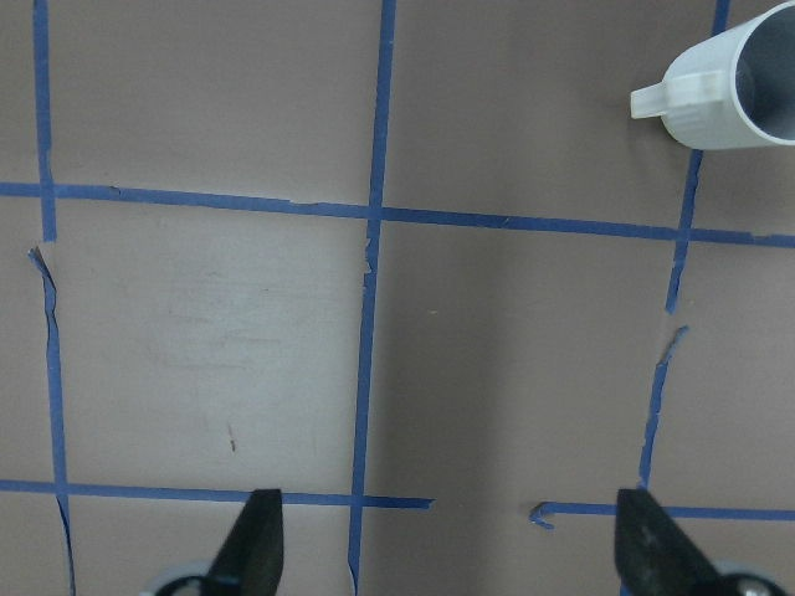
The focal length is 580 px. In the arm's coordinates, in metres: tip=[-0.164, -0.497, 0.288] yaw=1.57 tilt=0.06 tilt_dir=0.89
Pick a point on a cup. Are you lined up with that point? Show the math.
Cup: at (724, 96)
Where the gripper would land: (401, 316)
Gap right in the picture ~ 0.191 m
Gap up in the picture ~ 0.146 m
Picture right, in the arm's axes = (cos(yaw), sin(yaw)) = (cos(1.57), sin(1.57)) = (0.001, 1.000)
Picture up, in the arm's axes = (-sin(yaw), cos(yaw)) = (-1.000, 0.001)
Move = gap right * picture right + gap up * picture up = 0.191 * (0.001, 1.000) + 0.146 * (-1.000, 0.001) = (-0.146, 0.191) m
New position = tip + move = (-0.164, -0.497) + (-0.146, 0.191) = (-0.310, -0.306) m
Distance to move = sqrt((-0.146)**2 + 0.191**2) = 0.240 m
Lined up (within 0.02 m)? 0.240 >= 0.02, so no
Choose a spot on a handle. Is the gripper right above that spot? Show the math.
Handle: at (702, 87)
Where the gripper would land: (401, 316)
Gap right in the picture ~ 0.180 m
Gap up in the picture ~ 0.152 m
Picture right, in the arm's axes = (cos(yaw), sin(yaw)) = (cos(1.57), sin(1.57)) = (0.001, 1.000)
Picture up, in the arm's axes = (-sin(yaw), cos(yaw)) = (-1.000, 0.001)
Move = gap right * picture right + gap up * picture up = 0.180 * (0.001, 1.000) + 0.152 * (-1.000, 0.001) = (-0.152, 0.180) m
New position = tip + move = (-0.164, -0.497) + (-0.152, 0.180) = (-0.316, -0.317) m
Distance to move = sqrt((-0.152)**2 + 0.180**2) = 0.236 m
Lined up (within 0.02 m)? 0.236 >= 0.02, so no
